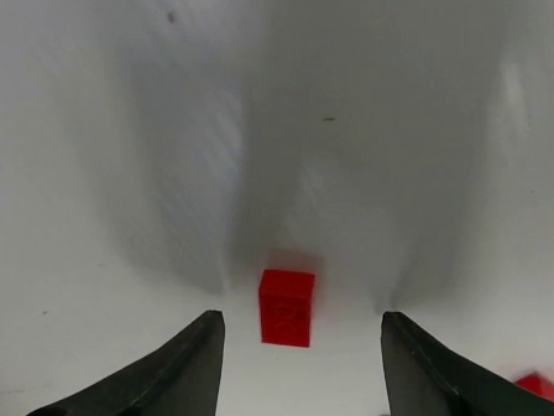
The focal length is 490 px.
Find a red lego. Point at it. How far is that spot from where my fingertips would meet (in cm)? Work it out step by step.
Where the fingertips would meet: pixel (300, 323), depth ≈ 14.9 cm
Red lego: pixel (285, 290), depth ≈ 14.3 cm
Forward = object depth − fingertip depth = 14.3 − 14.9 = -0.6 cm
Right of the fingertips ≈ -0.4 cm
Down from the fingertips ≈ -1.0 cm
Straight-line distance = √(forward² + right² + down²) = √((-0.6)² + (-0.4)² + (-1.0)²) = 1.2 cm
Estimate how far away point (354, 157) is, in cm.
12.0
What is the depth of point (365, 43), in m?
0.102
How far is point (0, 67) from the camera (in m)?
0.116
